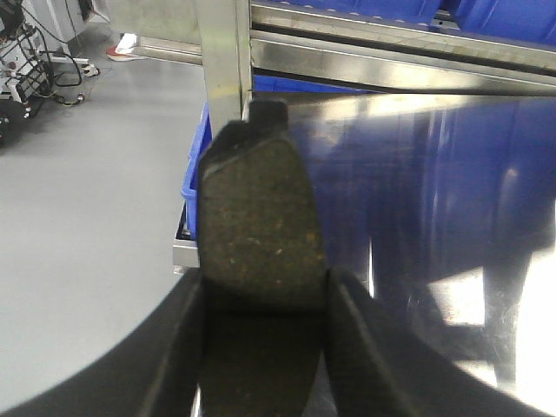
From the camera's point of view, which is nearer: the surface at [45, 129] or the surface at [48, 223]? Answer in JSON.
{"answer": "surface at [48, 223]"}
